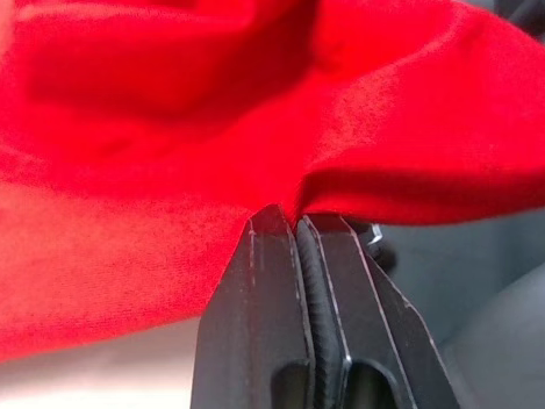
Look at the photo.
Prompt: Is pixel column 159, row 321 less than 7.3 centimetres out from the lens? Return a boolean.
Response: False

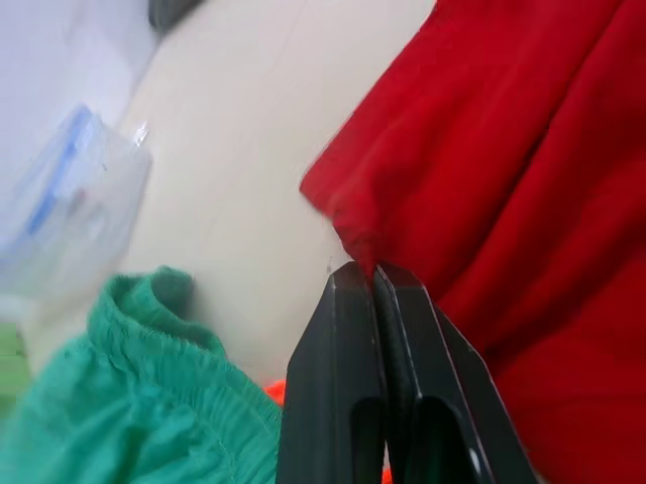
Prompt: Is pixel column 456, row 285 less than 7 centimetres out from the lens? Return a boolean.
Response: False

